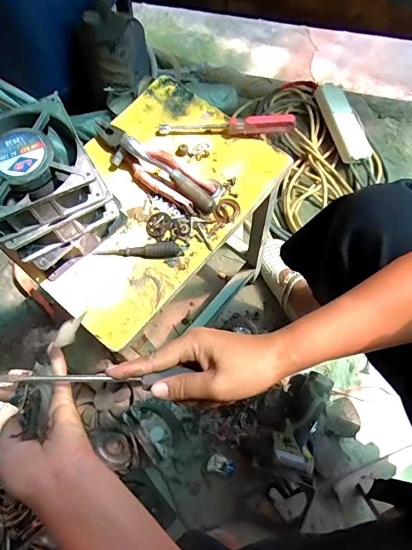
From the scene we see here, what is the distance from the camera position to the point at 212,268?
36.92 inches

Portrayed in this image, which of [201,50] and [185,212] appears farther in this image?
[201,50]

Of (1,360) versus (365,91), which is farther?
(365,91)

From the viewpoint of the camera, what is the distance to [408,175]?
3.253 ft

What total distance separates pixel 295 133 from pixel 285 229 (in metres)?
0.250

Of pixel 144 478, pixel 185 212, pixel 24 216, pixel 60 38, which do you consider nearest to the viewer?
pixel 24 216

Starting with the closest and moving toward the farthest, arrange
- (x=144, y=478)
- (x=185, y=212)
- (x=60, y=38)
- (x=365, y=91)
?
(x=185, y=212) < (x=144, y=478) < (x=60, y=38) < (x=365, y=91)

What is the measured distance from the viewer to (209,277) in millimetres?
932

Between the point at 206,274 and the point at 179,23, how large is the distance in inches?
32.12

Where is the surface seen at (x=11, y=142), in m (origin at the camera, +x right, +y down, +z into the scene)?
(-0.194, -0.132, 0.403)

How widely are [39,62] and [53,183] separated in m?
0.656

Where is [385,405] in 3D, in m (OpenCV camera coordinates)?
(0.359, 0.261, 0.807)

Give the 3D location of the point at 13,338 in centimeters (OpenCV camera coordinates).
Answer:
(-43.1, 14.2, 90.6)

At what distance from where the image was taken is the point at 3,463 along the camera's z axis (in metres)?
0.320

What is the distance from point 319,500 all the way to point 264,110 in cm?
93.1

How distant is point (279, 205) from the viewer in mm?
977

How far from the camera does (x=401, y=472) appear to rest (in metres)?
0.755

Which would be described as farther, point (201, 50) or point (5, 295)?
point (201, 50)

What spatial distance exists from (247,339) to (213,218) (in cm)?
18.8

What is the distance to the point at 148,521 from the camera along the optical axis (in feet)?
1.047

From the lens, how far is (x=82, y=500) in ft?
0.997

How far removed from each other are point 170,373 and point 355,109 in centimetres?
95.6

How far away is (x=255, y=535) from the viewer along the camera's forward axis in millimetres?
728
